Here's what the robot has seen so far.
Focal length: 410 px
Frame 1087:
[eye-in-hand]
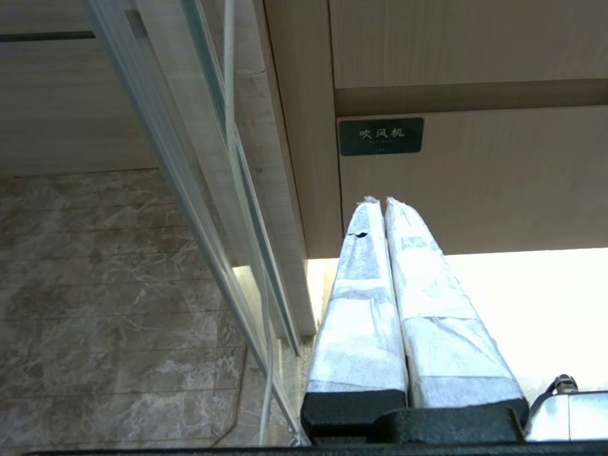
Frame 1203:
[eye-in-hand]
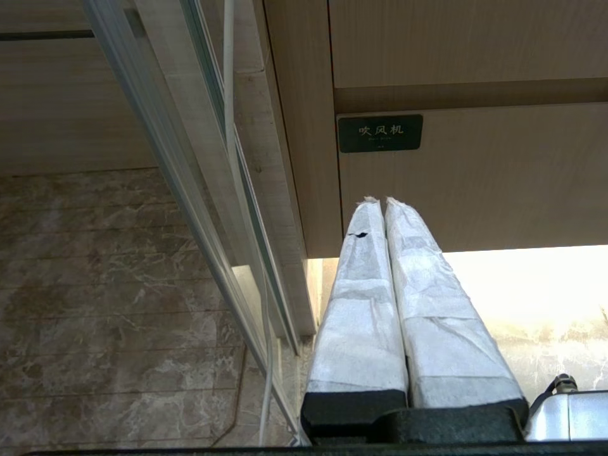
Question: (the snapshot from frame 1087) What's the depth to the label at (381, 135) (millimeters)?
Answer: 491 millimeters

